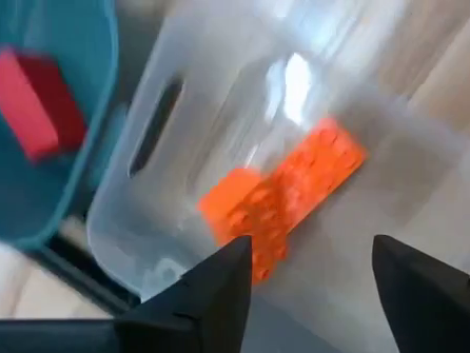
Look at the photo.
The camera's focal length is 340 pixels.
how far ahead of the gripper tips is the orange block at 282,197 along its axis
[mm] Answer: 73 mm
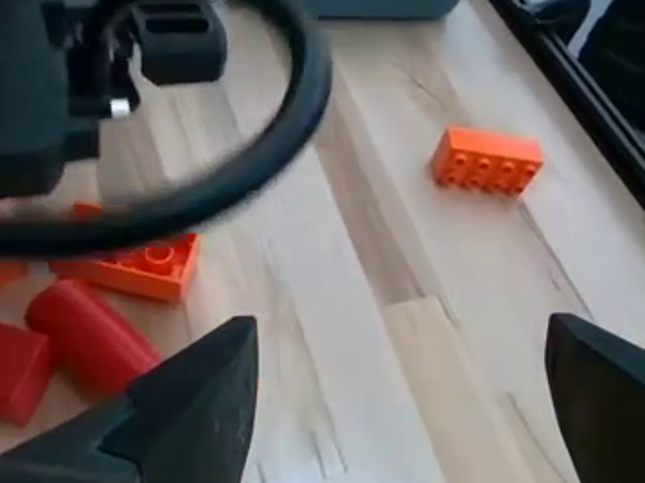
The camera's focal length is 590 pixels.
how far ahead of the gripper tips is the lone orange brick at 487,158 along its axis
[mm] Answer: 273 mm
